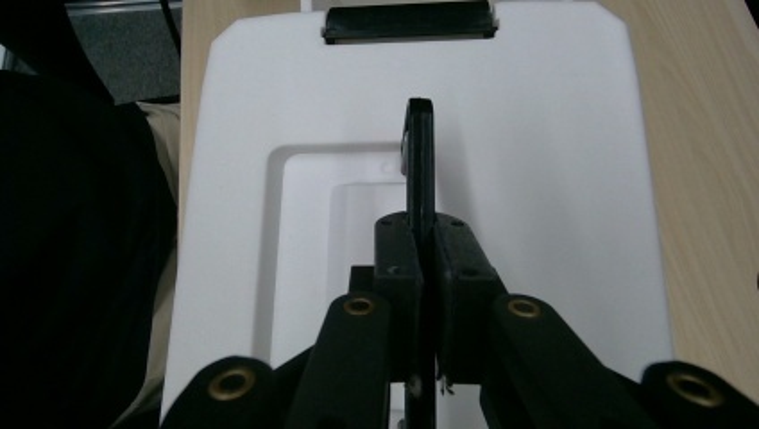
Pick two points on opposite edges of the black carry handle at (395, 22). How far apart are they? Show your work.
Real size ≈ 6.3 cm
Endpoints: (326, 26), (492, 18)
Apparent size = sqrt((492 - 326)^2 + (26 - 18)^2) = 166 px
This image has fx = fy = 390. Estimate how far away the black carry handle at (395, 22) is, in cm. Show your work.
Depth = focal length * real size / apparent size = 390 * 6.3 / 166 = 14.8 cm
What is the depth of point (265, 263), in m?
0.143
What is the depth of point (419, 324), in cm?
7.8
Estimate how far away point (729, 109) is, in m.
0.382
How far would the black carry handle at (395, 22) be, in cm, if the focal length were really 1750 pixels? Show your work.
Depth = focal length * real size / apparent size = 1750 * 6.3 / 166 = 66.4 cm
